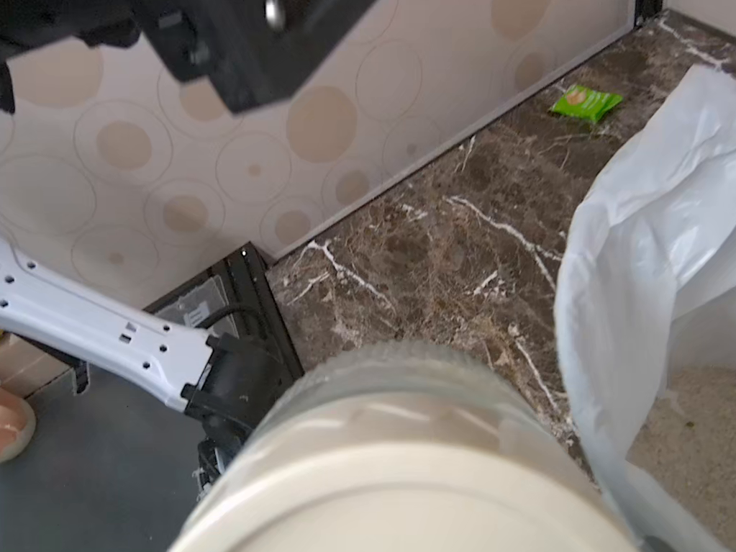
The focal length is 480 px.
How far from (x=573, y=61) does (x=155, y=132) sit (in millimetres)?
656

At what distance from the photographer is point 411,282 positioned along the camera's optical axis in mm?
611

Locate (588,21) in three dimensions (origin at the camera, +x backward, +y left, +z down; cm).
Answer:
(-78.3, -35.6, -37.7)

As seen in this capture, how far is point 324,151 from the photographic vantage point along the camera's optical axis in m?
0.731

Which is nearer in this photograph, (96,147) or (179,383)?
(179,383)

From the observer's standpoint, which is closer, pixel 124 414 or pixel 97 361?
pixel 97 361

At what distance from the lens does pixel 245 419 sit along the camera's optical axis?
427 millimetres

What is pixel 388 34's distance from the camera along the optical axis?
26.44 inches

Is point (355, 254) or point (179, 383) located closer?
point (179, 383)

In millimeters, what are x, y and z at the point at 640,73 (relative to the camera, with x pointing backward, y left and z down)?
(-680, -387, -264)

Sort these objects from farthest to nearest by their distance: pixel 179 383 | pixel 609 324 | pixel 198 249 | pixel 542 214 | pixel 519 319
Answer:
pixel 198 249, pixel 542 214, pixel 519 319, pixel 179 383, pixel 609 324

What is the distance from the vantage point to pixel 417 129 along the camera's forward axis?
77.4 centimetres

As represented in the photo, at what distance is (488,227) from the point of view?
61.7 centimetres

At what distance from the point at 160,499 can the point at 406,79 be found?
1.987ft

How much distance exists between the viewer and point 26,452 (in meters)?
0.680

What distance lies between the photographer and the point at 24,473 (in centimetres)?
65.9

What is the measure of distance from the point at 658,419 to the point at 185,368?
40.0cm

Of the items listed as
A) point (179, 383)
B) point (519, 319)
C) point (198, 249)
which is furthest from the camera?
point (198, 249)

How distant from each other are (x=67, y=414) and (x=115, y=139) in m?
0.360

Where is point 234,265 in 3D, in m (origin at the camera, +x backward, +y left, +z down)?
(-0.751, 0.199, -0.012)

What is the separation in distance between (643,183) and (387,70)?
1.756ft

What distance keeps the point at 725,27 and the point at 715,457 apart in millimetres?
628

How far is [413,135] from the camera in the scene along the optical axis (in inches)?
30.55
